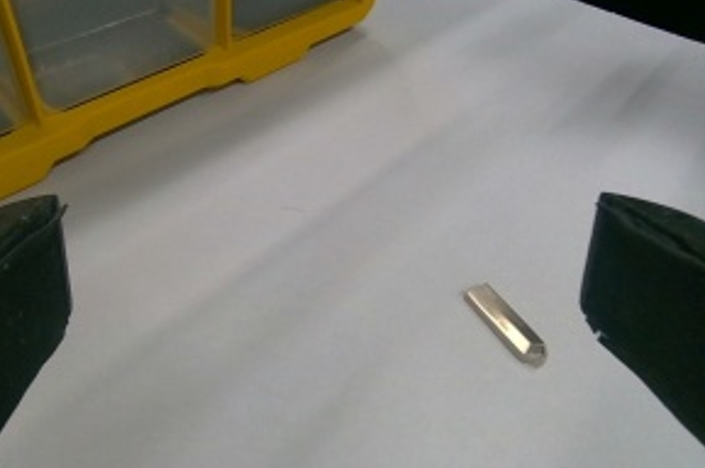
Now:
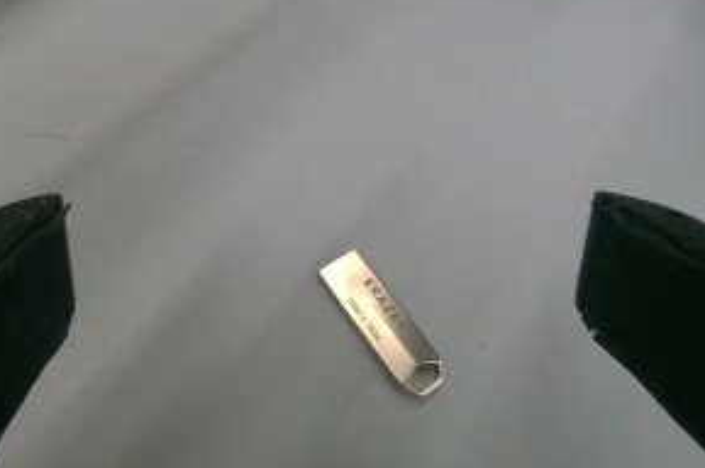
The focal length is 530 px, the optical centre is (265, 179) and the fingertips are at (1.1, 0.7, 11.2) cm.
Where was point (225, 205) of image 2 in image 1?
[403, 254]
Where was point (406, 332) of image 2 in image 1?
[522, 328]
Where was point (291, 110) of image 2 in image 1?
[437, 205]
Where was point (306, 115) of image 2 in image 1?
[446, 208]
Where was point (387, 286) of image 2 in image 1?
[508, 303]
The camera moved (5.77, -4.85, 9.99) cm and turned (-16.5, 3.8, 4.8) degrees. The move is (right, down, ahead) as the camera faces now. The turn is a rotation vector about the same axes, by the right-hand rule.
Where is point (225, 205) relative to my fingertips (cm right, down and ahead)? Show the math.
Match in image 1: (403, 254)
Lens distortion: small
With the camera's turn undone = (403, 254) rotated by (16.5, -3.8, -4.8) degrees = (366, 90)
Disparity in x = 366 - 225 = 141 px
Pixels from centre = 366 - 265 = 101 px
Depth = (focal length * move right - pixels from centre * move ahead) / disparity = (530 * 5.77 - 101 * 9.99) / 141 = (3058.1 - 1008.99) / 141 = 2049.11 / 141 = 14.5 cm
Right of the camera = (x - centre x) * depth / focal length = (225 - 265) * 14.5 / 530 = -1.1 cm
Down from the camera = (y - centre y) * depth / focal length = (205 - 179) * 14.5 / 530 = 0.7 cm
From the fingertips = (right, down, depth) - fingertips = (-1.1, 0.7, 14.5) - (1.1, 0.7, 11.2) = (-2.2, 0.0, 3.3) cm
Between the fingers? no
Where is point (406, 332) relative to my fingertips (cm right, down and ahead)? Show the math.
Match in image 1: (522, 328)
Lens distortion: small
With the camera's turn undone = (522, 328) rotated by (16.5, -3.8, -4.8) degrees = (477, 151)
Disparity in y = 151 - 332 = -181 px
Pixels from centre = 151 - 179 = -28 px
Depth = (focal length * move down - pixels from centre * move ahead) / disparity = (530 * (-4.85) - (-28) * 9.99) / (-181) = (-2570.5 - (-279.72)) / (-181) = -2290.78 / (-181) = 12.7 cm
Right of the camera = (x - centre x) * depth / focal length = (406 - 265) * 12.7 / 530 = 3.4 cm
Down from the camera = (y - centre y) * depth / focal length = (332 - 179) * 12.7 / 530 = 3.7 cm
From the fingertips = (right, down, depth) - fingertips = (3.4, 3.7, 12.7) - (1.1, 0.7, 11.2) = (2.3, 3.0, 1.5) cm
Between the fingers? no
